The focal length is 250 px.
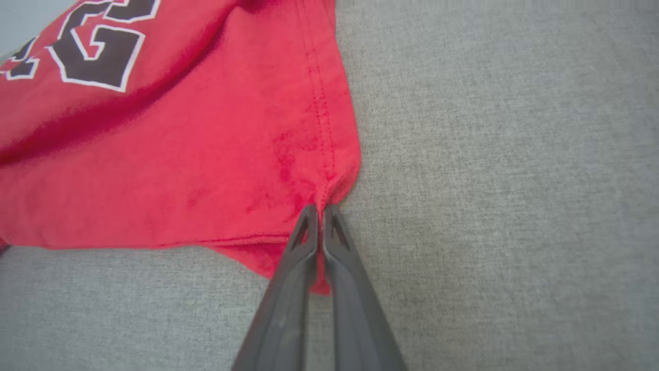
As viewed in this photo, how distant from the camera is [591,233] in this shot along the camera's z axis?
0.083 m

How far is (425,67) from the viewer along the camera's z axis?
117 millimetres

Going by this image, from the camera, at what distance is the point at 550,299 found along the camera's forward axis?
8.2cm

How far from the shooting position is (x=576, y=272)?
0.082 meters

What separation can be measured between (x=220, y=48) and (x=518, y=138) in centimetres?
16.1

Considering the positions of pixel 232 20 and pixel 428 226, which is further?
pixel 232 20

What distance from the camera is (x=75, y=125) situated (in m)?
0.136

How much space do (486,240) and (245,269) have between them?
0.319ft

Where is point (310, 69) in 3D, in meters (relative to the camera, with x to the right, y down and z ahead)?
(-0.010, -0.071, 0.130)

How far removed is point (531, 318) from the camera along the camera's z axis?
82mm

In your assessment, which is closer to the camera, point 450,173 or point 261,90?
point 450,173

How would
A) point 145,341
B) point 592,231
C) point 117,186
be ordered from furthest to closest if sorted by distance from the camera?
point 117,186 > point 145,341 > point 592,231

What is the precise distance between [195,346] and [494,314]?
117mm

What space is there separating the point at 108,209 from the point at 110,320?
5.7 centimetres

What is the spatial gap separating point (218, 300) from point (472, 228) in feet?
0.347

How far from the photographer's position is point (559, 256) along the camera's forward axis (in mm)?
84

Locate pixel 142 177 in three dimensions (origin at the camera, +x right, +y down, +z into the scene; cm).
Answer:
(-10.0, -1.5, 13.2)

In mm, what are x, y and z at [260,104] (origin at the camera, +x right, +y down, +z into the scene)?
(-35, -52, 128)

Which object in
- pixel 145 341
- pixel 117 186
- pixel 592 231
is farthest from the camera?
pixel 117 186

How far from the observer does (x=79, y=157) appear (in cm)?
14.2

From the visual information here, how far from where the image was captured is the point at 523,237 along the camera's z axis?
88 millimetres

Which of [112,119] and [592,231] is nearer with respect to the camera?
[592,231]
